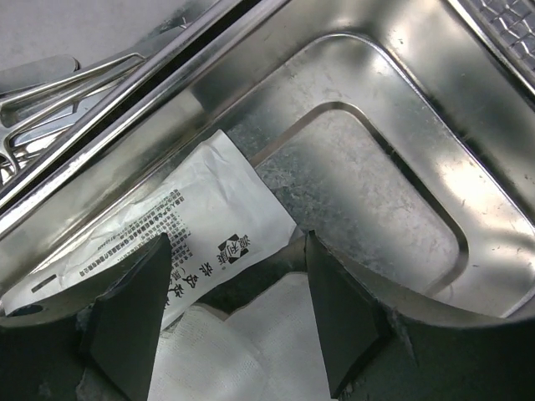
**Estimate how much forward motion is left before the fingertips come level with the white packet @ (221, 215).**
10 millimetres.

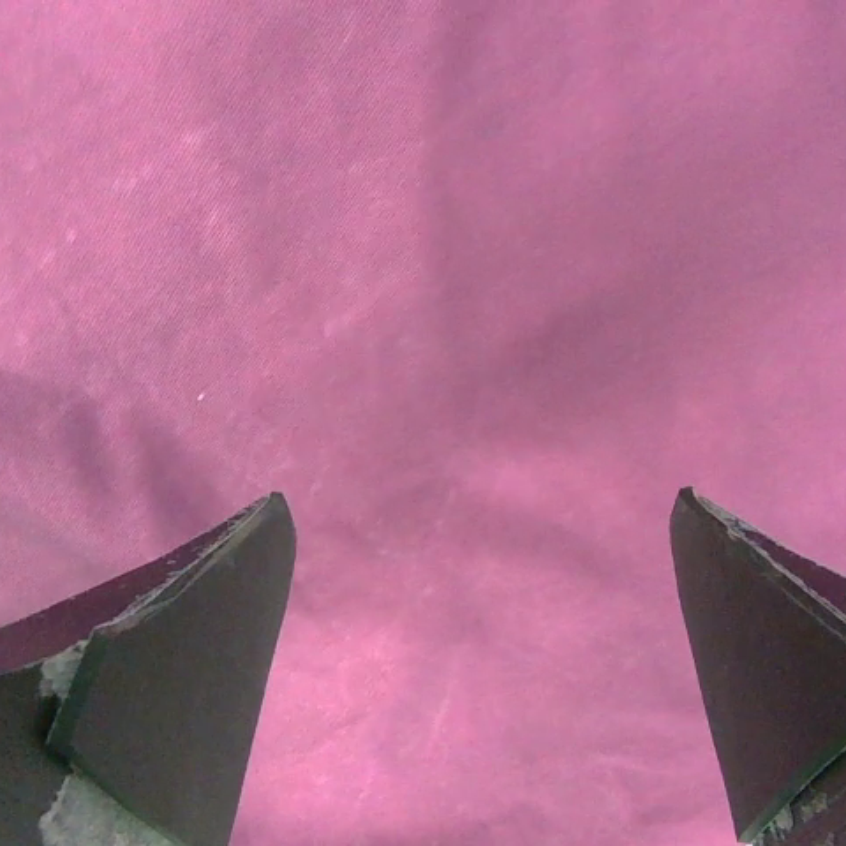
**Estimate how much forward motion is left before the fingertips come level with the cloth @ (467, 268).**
64 millimetres.

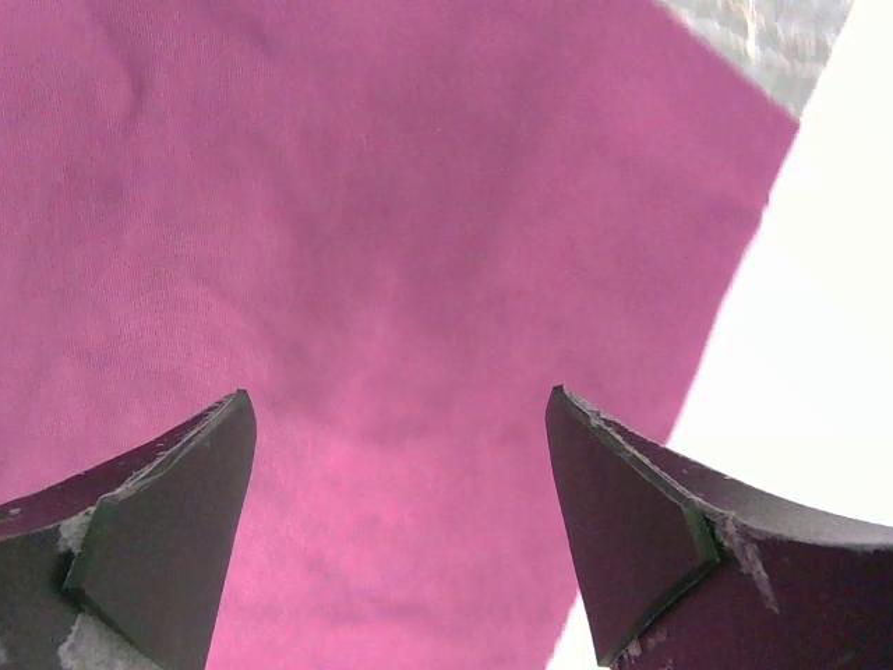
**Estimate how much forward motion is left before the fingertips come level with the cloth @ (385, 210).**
78 millimetres.

